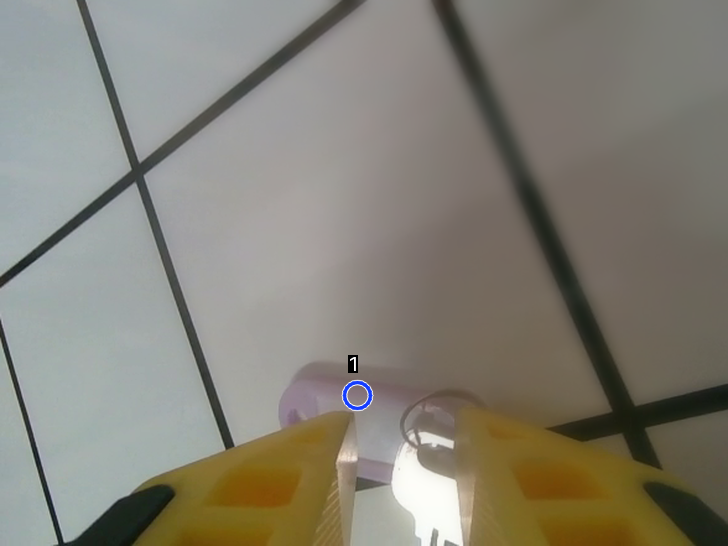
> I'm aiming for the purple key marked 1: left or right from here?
Left.
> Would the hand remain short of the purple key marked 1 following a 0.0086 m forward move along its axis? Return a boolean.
True
